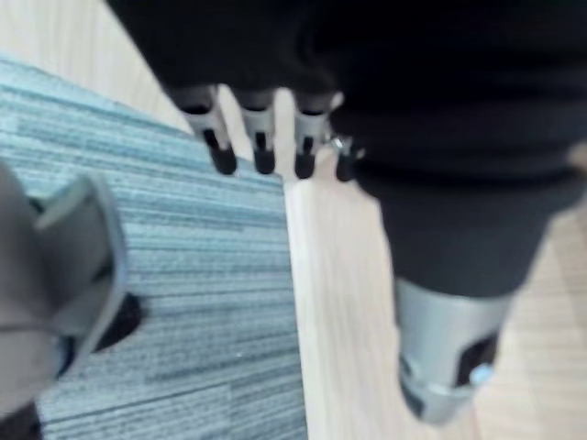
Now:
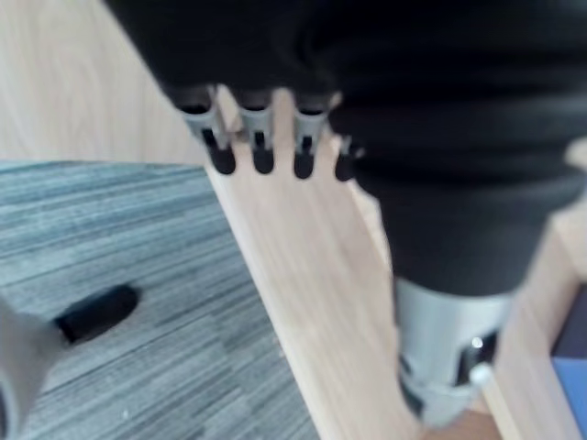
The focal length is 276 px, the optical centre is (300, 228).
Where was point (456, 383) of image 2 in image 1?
on the gripper
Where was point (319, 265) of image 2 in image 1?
[394, 359]
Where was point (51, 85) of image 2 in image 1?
out of view
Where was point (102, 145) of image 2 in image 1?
hidden
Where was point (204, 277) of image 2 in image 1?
[239, 324]
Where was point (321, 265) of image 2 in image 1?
[396, 359]
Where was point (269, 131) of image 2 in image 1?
on the gripper
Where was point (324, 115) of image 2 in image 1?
on the gripper
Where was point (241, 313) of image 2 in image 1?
[270, 398]
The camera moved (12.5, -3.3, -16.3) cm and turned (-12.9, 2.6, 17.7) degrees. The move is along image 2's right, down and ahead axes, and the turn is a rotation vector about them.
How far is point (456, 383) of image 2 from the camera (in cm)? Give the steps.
Match in image 1: it moves with the camera, so can't triangulate
Depth ≈ 5.5 cm
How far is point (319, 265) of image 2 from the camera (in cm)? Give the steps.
Match in image 1: (394, 359)
Lens distortion: small
Corrected for the turn = (394, 359) rotated by (12.9, -2.6, -17.7) degrees = (398, 259)
Shift in x = 398 - 319 = 79 px
Pixels from centre = 398 - 300 = 98 px
Depth = (focal length · move right - pixels from centre · move ahead) / shift = (276 · 12.5 - 98 · (-16.3)) / 79 = (3450 - (-1597.4)) / 79 = 5047.4 / 79 = 63.9 cm
